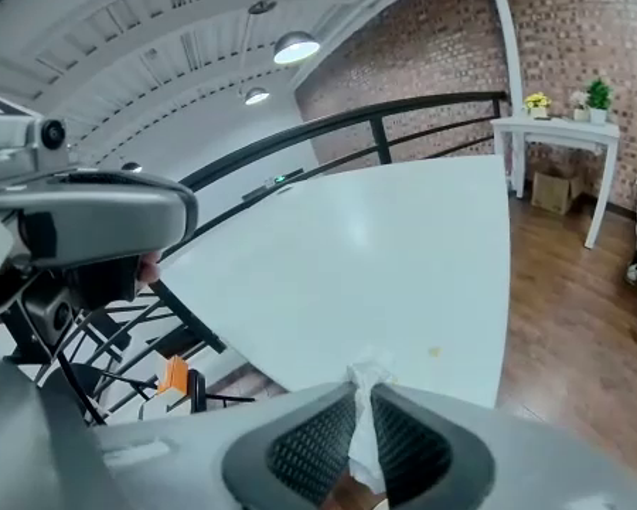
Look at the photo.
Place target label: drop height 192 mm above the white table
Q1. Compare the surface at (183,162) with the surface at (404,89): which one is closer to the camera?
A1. The surface at (404,89).

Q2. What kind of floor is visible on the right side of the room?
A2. A brown wood-look floor.

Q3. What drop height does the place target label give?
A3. 192 mm

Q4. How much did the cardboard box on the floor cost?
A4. I can't tell the box's price from a photo.

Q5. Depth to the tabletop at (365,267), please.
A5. 0.23 m.

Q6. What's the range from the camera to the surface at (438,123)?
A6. 2.24 m.

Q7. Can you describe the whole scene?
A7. A gripper holds a crumpled white tissue over a large white table with a small yellowish spot on it. Behind the table are a black railing, a brick-patterned wall and a small white side table with potted plants. Lamps hang from a white ceiling on the left.

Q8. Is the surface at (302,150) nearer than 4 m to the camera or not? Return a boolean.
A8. False

